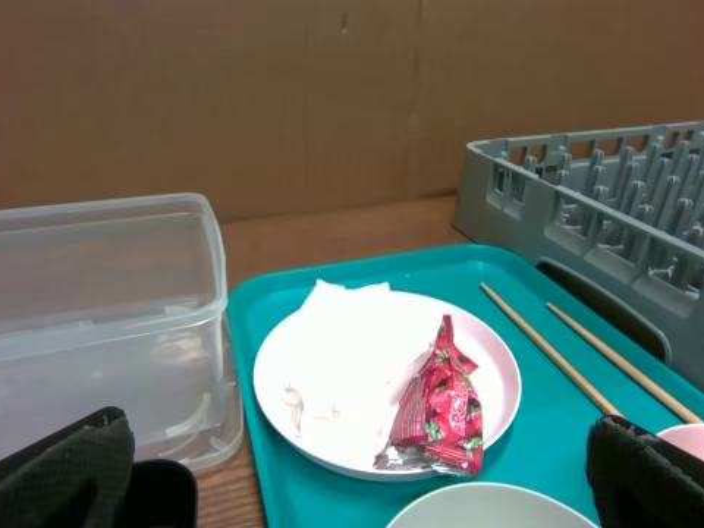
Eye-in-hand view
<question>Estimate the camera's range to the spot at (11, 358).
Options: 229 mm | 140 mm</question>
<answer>229 mm</answer>
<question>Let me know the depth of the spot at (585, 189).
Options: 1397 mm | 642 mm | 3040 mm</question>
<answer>642 mm</answer>
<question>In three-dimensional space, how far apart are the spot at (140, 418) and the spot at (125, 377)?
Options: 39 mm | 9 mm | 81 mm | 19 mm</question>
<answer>39 mm</answer>
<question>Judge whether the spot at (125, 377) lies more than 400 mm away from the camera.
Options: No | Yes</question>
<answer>No</answer>
